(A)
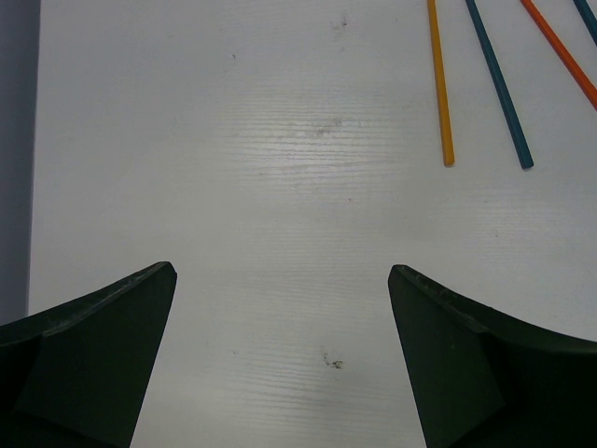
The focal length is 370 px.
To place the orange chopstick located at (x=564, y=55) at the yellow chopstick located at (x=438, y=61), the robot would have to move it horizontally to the left in the image.
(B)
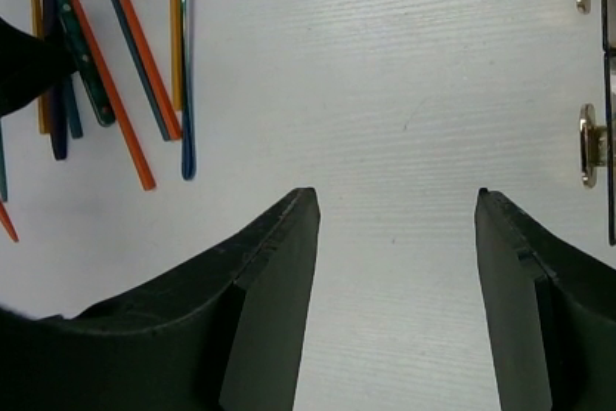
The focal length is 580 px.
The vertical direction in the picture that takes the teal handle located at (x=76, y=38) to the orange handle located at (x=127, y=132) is down.
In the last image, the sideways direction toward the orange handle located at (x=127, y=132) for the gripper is left.
